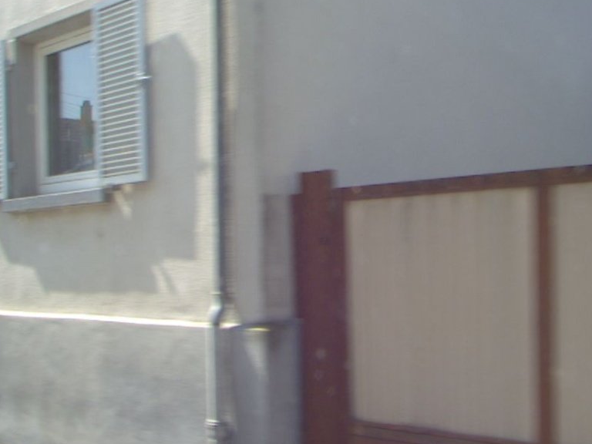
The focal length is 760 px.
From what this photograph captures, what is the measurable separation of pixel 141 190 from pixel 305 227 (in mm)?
1247

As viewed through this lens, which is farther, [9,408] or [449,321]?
[9,408]

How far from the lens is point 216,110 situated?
4443 millimetres

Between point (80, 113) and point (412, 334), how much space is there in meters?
3.37

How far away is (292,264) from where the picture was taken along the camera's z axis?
14.7ft

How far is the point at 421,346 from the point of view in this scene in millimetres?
3986

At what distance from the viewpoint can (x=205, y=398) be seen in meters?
4.45

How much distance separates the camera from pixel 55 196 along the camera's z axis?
591 cm

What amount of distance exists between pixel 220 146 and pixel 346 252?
0.93 m

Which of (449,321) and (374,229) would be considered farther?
(374,229)

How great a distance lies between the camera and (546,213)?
3.58 meters

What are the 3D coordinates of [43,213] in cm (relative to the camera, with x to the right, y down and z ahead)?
(-190, -6, 571)

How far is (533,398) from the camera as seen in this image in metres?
3.59

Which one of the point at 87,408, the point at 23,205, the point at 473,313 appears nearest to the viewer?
the point at 473,313

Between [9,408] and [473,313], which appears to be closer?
[473,313]

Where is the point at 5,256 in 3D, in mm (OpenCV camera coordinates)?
(-2342, 269, 6088)

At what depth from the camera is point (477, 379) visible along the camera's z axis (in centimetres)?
378

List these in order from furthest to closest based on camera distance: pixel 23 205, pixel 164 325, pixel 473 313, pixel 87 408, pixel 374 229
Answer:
pixel 23 205 > pixel 87 408 > pixel 164 325 > pixel 374 229 > pixel 473 313

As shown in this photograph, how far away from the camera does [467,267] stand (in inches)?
151

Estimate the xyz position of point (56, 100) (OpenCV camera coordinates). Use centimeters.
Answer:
(-196, -95, 630)

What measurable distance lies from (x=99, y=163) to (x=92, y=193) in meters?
0.38

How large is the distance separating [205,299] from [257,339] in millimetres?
545

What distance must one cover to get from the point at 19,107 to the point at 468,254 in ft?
12.6
